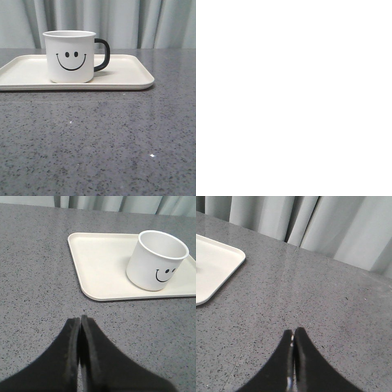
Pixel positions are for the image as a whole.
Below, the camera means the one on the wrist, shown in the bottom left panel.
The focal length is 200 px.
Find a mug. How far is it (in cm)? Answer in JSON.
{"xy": [156, 261], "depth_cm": 34.4}
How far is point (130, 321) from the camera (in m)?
0.34
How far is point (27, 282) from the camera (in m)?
0.37
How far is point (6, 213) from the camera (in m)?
0.54
